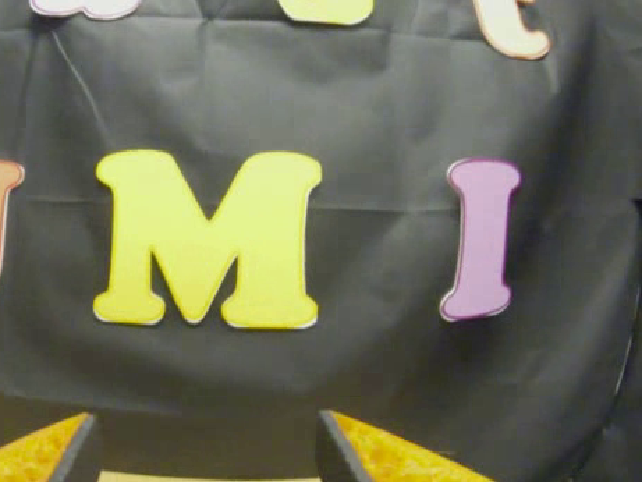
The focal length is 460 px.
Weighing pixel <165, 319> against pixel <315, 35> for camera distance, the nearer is pixel <165, 319>.
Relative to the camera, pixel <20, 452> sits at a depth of 96 mm.
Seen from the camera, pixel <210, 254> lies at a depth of 666 mm.
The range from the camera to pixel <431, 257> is 743 mm.
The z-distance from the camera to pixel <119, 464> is 657 mm.
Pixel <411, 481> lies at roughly 103 mm from the camera.
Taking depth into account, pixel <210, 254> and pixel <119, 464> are 475 mm apart.
